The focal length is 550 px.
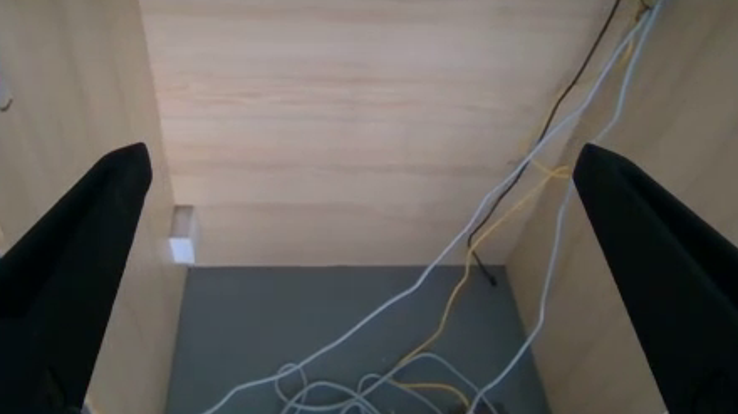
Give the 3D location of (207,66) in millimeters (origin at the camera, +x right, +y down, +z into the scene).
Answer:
(-278, -242, 947)

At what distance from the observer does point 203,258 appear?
1354 mm

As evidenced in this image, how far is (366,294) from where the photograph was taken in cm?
140.9

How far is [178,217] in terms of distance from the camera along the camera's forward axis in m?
1.177

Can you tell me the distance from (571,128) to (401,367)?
25.19 inches

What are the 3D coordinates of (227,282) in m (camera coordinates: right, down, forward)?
(-0.349, 0.188, 1.384)

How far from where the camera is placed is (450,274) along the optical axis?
57.84 inches

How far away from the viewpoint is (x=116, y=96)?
739mm

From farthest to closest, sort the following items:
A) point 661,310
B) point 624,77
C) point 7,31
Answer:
point 624,77, point 7,31, point 661,310

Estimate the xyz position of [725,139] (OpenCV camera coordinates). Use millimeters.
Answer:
(505, -96, 835)

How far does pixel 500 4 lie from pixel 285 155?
488mm

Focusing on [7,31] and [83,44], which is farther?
[83,44]

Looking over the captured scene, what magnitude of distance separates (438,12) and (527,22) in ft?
0.526

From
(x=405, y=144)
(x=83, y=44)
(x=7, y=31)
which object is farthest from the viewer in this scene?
(x=405, y=144)

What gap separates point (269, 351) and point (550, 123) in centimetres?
78.8

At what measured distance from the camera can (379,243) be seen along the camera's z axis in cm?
139.4

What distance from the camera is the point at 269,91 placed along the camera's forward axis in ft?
3.298

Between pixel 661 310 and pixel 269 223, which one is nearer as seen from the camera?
pixel 661 310

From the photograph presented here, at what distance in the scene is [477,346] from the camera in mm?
1366

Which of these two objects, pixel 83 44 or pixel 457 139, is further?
pixel 457 139

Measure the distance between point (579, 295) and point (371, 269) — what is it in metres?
0.495

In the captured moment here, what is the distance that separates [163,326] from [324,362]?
1.220 feet

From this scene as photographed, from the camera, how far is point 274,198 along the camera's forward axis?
1.220 meters
